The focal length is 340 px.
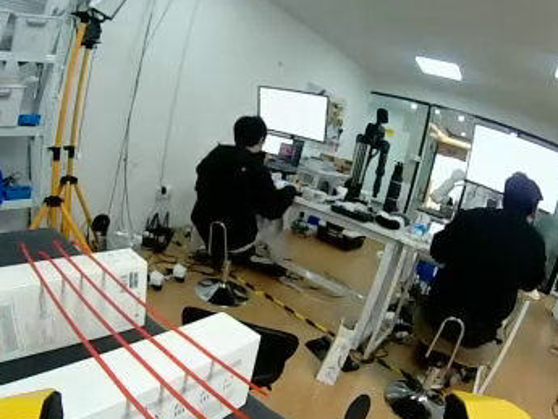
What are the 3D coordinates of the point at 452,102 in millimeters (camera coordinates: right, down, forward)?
(2889, -1844, 4993)

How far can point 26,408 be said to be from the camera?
0.058 m

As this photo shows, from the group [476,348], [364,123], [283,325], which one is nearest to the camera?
[476,348]

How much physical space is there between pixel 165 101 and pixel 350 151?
12.298 feet

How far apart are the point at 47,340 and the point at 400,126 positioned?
19.386 ft

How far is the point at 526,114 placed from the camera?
13.315 feet

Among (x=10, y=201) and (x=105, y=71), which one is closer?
(x=10, y=201)

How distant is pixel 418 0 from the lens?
246.0 centimetres

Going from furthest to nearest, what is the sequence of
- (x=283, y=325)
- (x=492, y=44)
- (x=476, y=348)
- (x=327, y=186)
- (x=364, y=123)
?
(x=364, y=123)
(x=492, y=44)
(x=327, y=186)
(x=283, y=325)
(x=476, y=348)

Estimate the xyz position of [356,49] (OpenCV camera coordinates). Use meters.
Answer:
(1.127, -2.310, 4.429)

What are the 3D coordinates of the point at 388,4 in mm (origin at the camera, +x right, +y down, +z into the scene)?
(1072, -1994, 2727)

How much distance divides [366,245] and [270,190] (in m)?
2.673

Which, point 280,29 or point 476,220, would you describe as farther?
point 280,29

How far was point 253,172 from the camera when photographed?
1.851 metres

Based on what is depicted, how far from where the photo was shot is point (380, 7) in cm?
286.2

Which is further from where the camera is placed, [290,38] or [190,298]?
[290,38]

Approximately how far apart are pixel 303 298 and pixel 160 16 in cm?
256.3

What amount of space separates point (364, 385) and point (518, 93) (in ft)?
13.579

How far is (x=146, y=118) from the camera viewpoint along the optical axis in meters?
2.651

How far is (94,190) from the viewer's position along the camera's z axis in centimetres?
242.3

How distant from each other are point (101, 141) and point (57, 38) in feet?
3.314

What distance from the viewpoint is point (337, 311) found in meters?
2.334

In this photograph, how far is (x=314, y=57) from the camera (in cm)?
430.3
